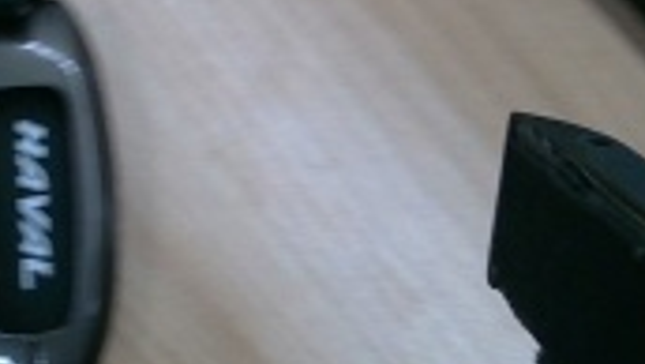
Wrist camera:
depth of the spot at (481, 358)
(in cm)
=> around 20.4 centimetres
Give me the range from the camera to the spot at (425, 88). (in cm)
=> around 21.3 centimetres
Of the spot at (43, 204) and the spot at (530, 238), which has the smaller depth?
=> the spot at (530, 238)
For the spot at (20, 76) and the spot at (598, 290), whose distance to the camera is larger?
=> the spot at (20, 76)
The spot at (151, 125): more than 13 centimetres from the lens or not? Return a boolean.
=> true
